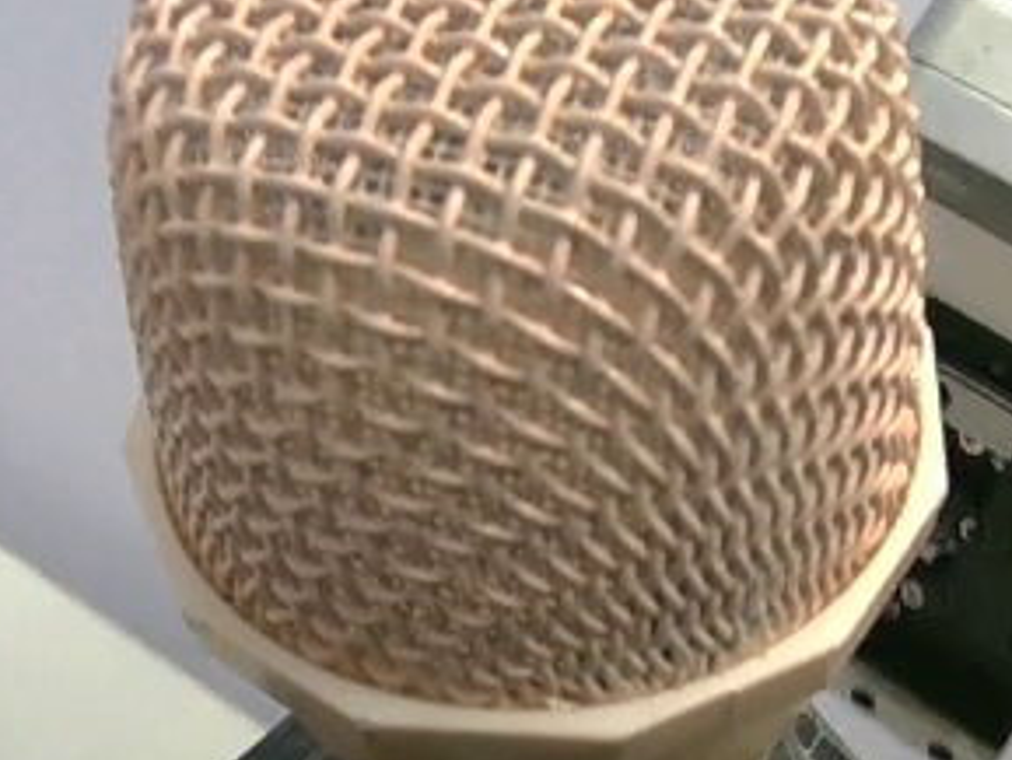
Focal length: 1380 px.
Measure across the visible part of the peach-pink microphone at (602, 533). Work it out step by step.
Physical size ≈ 4.7 cm
Edges: (170, 564), (931, 510)
Apparent size = √((931 - 170)² + (564 - 510)²) = 763 px
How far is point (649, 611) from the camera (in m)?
0.074
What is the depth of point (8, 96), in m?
0.701
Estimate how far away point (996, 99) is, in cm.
19.8
